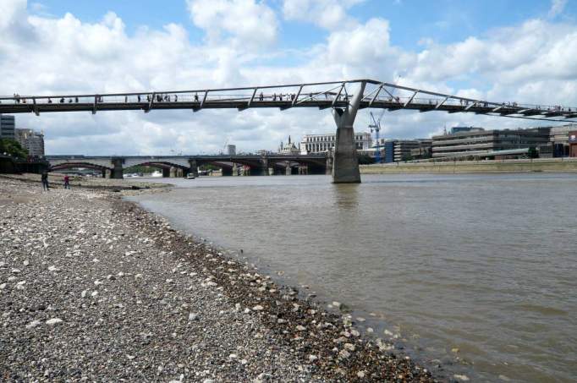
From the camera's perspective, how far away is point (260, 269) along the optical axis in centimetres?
1330

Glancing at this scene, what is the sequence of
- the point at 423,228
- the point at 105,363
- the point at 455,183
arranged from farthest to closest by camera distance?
the point at 455,183 → the point at 423,228 → the point at 105,363

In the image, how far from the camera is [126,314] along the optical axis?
761 centimetres

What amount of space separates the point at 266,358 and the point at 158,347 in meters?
1.56

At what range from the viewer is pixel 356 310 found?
361 inches

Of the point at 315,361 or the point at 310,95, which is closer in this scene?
the point at 315,361

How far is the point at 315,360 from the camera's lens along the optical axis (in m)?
6.38

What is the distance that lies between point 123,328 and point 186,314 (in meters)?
1.20

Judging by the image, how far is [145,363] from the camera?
19.1 ft

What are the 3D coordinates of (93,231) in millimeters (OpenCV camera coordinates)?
(-7768, 1584, 17609)

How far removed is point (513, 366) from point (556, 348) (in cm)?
114

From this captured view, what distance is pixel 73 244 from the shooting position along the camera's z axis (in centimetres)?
1397

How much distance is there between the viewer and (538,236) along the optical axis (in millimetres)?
18734

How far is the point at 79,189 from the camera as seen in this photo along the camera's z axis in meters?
53.9

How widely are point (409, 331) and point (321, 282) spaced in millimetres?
3847

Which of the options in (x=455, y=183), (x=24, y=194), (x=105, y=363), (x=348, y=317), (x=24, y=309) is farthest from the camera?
(x=455, y=183)

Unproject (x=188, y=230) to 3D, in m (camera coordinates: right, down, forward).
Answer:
(-5.17, 2.01, 22.81)

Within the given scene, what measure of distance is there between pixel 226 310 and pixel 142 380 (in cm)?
295

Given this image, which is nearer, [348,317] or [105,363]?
[105,363]

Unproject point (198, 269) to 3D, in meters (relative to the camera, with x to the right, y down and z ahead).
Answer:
(-2.45, 2.12, 12.02)

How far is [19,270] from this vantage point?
981cm

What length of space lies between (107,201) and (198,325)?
33.6m

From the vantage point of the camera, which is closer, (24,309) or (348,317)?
(24,309)
